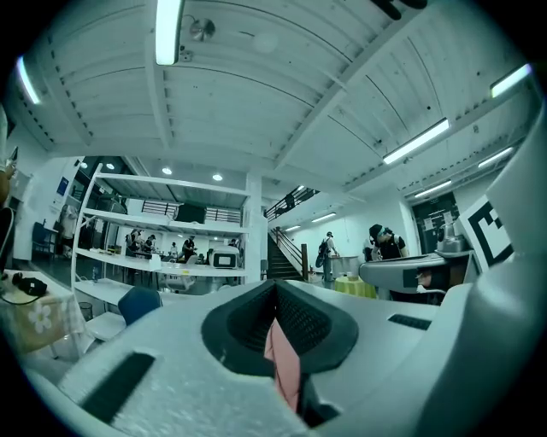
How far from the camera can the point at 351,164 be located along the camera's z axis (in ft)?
7.488

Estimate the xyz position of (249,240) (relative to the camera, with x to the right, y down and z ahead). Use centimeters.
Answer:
(-28.1, 27.2, 146.5)

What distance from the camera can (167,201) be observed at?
57.11 inches

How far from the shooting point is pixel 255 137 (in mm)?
1737

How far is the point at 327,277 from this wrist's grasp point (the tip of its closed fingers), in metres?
4.164

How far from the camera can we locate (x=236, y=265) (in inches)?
49.30

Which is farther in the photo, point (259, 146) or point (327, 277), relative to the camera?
point (327, 277)

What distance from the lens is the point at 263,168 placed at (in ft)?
7.002

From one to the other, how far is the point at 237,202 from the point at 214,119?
1178mm

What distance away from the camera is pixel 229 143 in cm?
181.3

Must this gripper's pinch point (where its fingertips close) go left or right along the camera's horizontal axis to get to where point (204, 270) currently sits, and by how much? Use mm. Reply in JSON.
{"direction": "left", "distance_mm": 599}

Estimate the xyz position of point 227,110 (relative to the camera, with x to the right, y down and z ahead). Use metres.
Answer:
(-0.564, -1.324, 1.278)

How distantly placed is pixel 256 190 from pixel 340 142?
5.179 ft

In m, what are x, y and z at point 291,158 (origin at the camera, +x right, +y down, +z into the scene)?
(0.324, -1.077, 2.226)

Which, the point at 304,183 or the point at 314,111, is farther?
the point at 304,183

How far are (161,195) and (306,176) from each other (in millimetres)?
2513

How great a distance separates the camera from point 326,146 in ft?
6.250

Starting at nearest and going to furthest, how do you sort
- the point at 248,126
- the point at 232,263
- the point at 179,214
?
the point at 179,214 → the point at 232,263 → the point at 248,126

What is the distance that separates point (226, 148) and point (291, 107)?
1.176m

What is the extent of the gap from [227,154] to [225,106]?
0.815 metres

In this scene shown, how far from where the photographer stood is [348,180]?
285.1 cm

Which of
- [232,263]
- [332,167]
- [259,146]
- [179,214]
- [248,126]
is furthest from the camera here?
[332,167]

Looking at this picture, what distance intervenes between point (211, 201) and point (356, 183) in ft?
10.295

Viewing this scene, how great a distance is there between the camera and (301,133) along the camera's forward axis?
1514 millimetres

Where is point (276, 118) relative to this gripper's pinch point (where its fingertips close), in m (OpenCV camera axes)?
(0.033, -1.336, 1.317)

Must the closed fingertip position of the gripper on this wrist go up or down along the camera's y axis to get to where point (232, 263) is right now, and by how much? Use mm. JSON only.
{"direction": "down", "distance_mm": 423}

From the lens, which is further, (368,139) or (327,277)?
(327,277)
